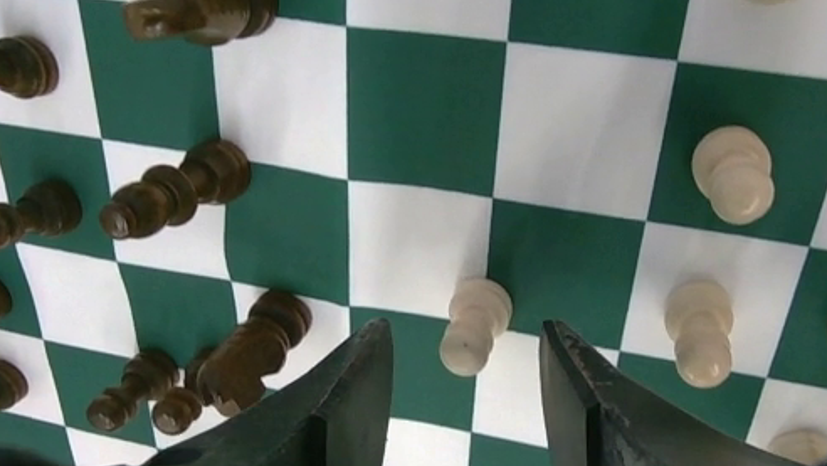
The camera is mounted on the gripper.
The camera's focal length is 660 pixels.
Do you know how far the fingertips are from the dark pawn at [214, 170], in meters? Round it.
Roughly 0.08 m.
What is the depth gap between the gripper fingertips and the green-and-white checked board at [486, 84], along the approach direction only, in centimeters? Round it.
Estimated 5 cm.
